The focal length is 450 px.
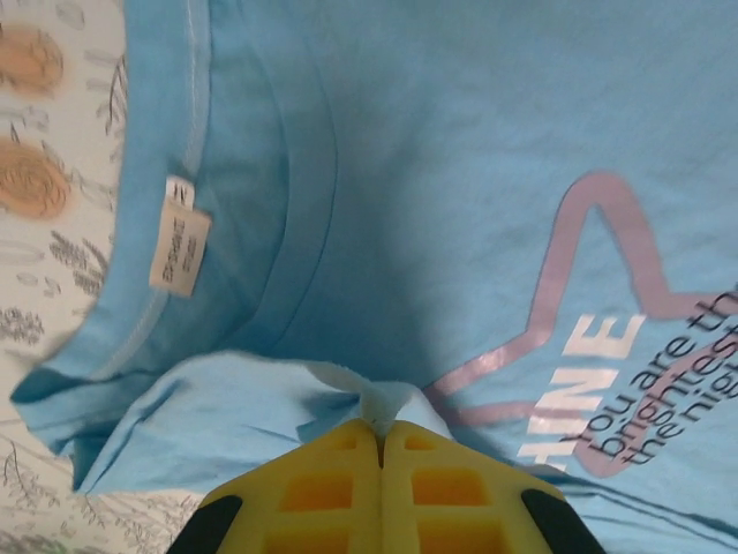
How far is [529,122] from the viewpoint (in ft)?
0.49

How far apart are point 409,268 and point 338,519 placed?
0.410 ft

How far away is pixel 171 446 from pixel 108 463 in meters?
0.03

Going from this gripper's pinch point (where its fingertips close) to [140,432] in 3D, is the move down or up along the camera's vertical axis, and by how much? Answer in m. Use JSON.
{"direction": "down", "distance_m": 0.035}

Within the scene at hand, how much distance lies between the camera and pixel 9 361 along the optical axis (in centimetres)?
18.8

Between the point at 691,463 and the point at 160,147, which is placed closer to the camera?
the point at 160,147

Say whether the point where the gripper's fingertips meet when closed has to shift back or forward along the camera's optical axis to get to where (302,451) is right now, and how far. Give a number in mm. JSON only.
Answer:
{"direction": "back", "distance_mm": 17}

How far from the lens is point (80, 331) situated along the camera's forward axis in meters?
0.18

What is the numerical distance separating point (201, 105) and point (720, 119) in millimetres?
174

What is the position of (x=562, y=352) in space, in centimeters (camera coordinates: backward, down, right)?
(-20.4, 3.4, 8.6)

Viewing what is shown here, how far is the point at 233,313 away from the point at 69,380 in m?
0.08

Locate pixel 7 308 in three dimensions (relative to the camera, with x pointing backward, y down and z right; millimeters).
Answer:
(-174, 12, -143)

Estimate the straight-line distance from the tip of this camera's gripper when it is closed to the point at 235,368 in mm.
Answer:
95

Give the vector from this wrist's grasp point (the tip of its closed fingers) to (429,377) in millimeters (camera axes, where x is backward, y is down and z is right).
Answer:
(-114, 12, 24)

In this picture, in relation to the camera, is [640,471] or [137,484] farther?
[640,471]

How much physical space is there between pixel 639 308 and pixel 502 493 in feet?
0.54

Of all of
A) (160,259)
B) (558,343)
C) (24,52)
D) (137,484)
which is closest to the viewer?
(24,52)

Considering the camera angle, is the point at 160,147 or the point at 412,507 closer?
the point at 412,507

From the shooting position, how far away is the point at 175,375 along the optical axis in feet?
0.59

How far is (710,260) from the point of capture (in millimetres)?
183

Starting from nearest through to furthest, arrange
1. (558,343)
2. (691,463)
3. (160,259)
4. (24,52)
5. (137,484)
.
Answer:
(24,52) < (160,259) < (558,343) < (137,484) < (691,463)

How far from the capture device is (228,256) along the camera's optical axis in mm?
169

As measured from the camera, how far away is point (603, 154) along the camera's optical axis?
0.16m

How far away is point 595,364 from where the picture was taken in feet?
0.69

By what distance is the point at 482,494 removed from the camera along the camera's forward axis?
66 millimetres

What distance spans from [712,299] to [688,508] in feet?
0.55

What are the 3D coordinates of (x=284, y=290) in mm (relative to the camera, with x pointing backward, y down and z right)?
(-178, 5, -35)
